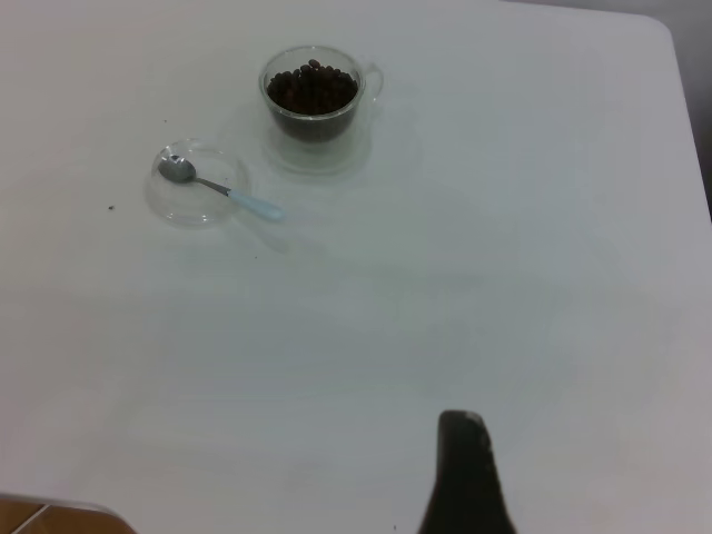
- Is point (x=47, y=394) nearer the camera than point (x=257, y=225) is?
= Yes
- How far away from the viewer does point (x=383, y=378) sit, in inches? Number only.
= 19.7
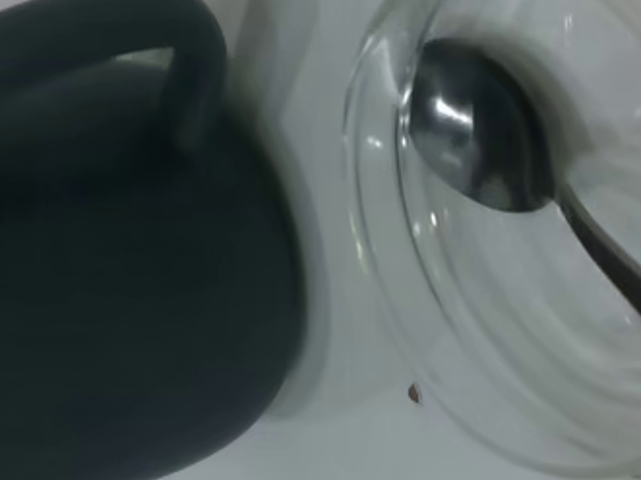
- Is point (x=4, y=242) nearer the camera than point (x=345, y=407) is?
= Yes
- How far away from the viewer does point (x=343, y=142) sit, in inches? Number only.
= 9.0
